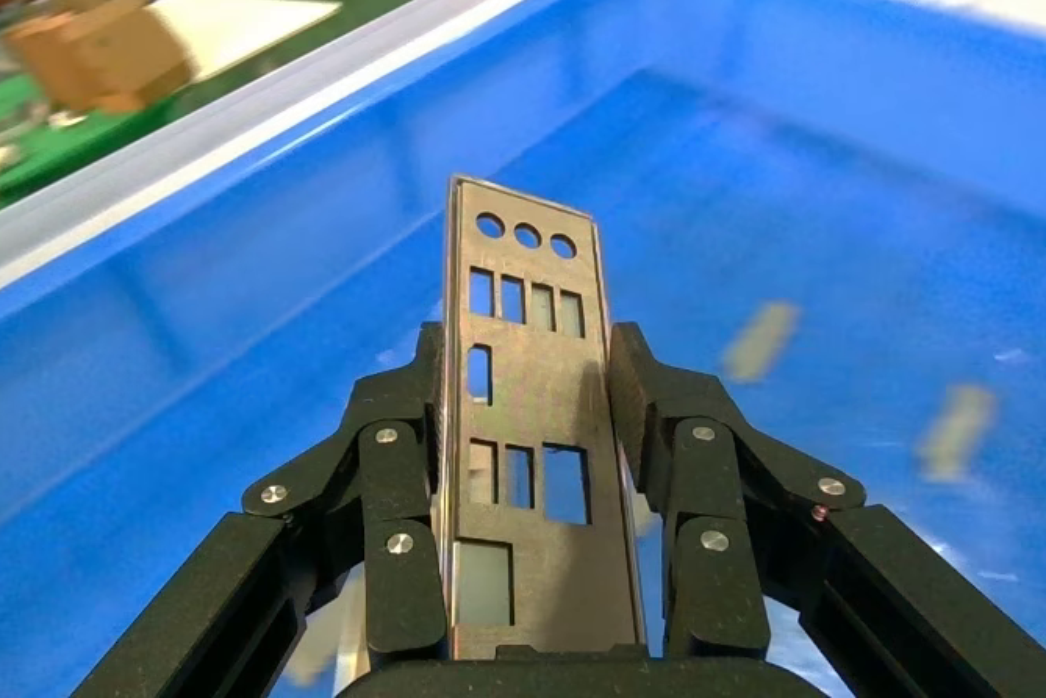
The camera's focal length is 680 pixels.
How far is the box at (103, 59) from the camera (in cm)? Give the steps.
True span: about 33.1 cm
Endpoints: (35, 78), (177, 39)
Apparent span = sqrt((177 - 35)^2 + (78 - 39)^2) = 147 px
Distance = focal length * true span / apparent span = 680 * 33.1 / 147 = 153.1 cm
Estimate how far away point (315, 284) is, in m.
0.285
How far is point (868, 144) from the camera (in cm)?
34.0
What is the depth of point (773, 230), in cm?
30.4
